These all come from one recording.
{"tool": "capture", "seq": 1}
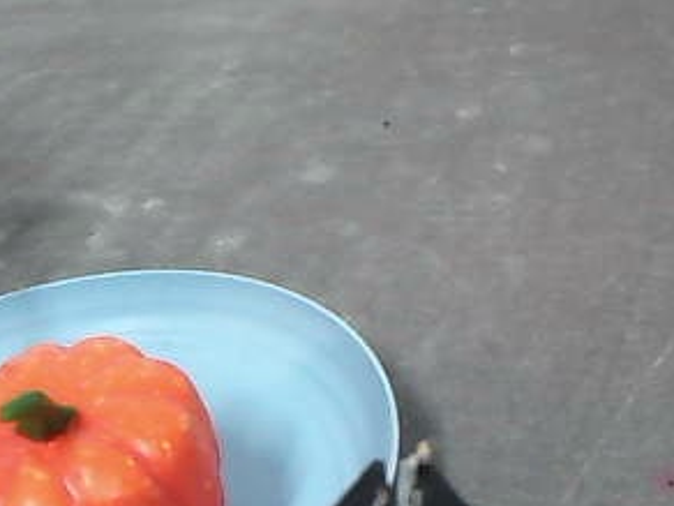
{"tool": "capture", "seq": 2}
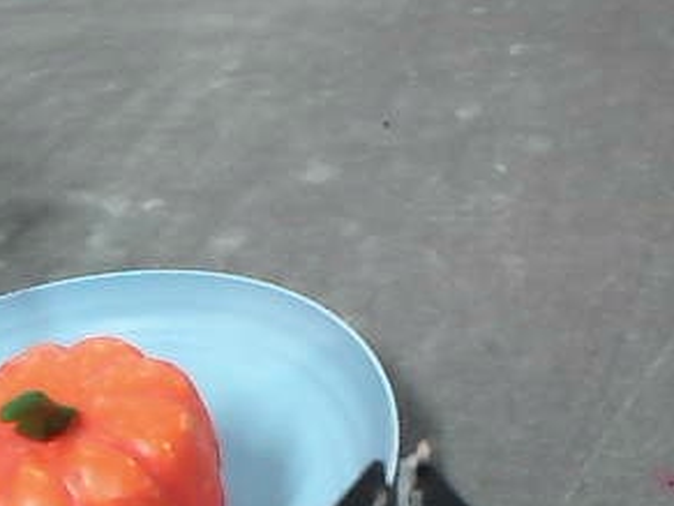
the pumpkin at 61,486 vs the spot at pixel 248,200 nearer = pumpkin at 61,486
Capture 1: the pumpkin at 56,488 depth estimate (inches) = 9.6
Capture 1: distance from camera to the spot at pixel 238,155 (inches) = 20.0
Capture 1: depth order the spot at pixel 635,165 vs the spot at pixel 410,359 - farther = spot at pixel 635,165
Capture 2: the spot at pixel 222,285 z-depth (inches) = 14.3
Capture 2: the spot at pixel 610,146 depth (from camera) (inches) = 18.1
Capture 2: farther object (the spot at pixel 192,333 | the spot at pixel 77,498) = spot at pixel 192,333
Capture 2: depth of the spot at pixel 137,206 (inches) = 18.8
